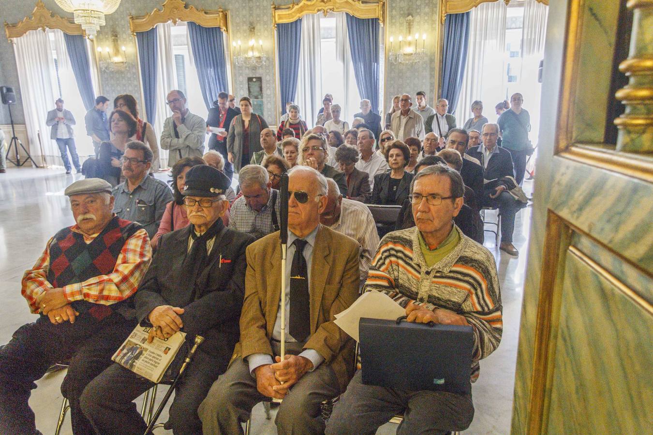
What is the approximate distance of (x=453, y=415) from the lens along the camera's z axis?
4.86 feet

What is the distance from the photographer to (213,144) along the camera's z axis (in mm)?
7836

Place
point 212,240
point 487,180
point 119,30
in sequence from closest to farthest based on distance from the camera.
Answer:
point 212,240, point 487,180, point 119,30

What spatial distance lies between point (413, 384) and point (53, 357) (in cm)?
158

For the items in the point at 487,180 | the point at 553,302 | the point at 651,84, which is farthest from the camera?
the point at 487,180

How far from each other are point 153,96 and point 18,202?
4.93 m

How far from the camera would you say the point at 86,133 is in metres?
12.5

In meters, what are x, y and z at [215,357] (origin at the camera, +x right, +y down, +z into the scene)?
(-0.47, 0.59, 1.88)

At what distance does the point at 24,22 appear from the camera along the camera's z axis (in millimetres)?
11812

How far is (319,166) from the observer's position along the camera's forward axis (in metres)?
3.85

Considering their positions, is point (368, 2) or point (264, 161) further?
point (368, 2)

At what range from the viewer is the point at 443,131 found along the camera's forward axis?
797cm

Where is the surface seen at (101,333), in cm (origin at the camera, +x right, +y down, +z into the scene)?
(-102, 53, 200)

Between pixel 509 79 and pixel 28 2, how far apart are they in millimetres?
12376

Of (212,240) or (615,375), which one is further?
(212,240)

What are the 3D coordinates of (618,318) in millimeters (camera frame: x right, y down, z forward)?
(337, 117, 509)

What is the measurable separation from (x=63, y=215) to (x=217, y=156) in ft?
13.1

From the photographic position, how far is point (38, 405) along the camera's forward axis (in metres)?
2.30

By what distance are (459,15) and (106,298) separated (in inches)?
368

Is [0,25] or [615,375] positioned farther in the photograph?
[0,25]

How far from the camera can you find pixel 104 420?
1.73 metres

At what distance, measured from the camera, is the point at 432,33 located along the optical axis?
931 cm

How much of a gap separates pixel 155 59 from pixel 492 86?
817 cm
